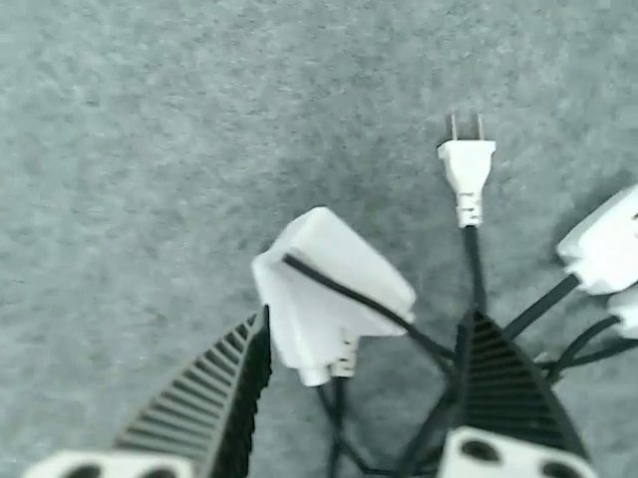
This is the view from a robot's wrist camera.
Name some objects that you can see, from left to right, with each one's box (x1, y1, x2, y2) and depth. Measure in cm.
white power adapter: [252, 207, 416, 386]; 17.3 cm
black cable: [317, 386, 370, 472]; 19.2 cm
black cable: [327, 377, 347, 478]; 19.7 cm
white power plug: [438, 115, 496, 228]; 21.0 cm
black cable: [462, 226, 487, 314]; 21.0 cm
black cable: [503, 275, 579, 340]; 19.9 cm
black cable: [546, 317, 620, 383]; 20.1 cm
white power adapter: [556, 185, 638, 295]; 19.3 cm
black cable: [568, 339, 638, 367]; 20.2 cm
white power adapter: [608, 286, 638, 340]; 19.3 cm

